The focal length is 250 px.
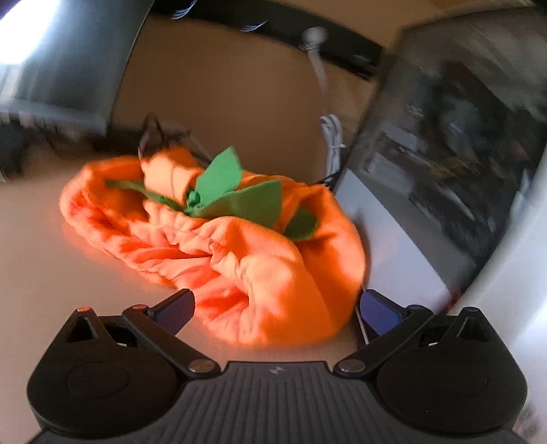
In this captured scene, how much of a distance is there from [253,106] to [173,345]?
45.2cm

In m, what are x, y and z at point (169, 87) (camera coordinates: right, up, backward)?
(-0.211, 0.277, -0.407)

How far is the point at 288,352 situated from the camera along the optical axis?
26.4 centimetres

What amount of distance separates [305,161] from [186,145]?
0.785ft

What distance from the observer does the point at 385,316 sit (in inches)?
3.89

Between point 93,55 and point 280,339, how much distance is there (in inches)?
18.64

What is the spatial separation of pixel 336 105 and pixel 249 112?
6.53 inches

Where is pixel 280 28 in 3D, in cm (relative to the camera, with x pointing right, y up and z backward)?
(0.8, 35.9, -35.0)

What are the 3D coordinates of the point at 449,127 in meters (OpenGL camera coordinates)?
(0.195, 0.115, -0.220)

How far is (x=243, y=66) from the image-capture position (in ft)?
1.290

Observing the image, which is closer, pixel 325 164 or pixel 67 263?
pixel 67 263

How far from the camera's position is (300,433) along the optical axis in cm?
3.5

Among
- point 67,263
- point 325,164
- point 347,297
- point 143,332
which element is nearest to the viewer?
point 143,332

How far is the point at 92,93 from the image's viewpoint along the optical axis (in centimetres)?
26.4

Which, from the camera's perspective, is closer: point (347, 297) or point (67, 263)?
point (67, 263)

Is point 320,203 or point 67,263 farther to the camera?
point 320,203

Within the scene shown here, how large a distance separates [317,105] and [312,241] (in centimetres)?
25.3

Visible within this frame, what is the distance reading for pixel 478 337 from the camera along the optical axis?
62mm

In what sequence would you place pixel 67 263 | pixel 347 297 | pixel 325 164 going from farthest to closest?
pixel 325 164, pixel 347 297, pixel 67 263

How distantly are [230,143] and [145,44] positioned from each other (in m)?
0.290

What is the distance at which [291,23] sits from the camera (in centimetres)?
34.6

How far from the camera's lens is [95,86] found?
26.0cm

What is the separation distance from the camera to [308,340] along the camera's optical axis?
0.279 m
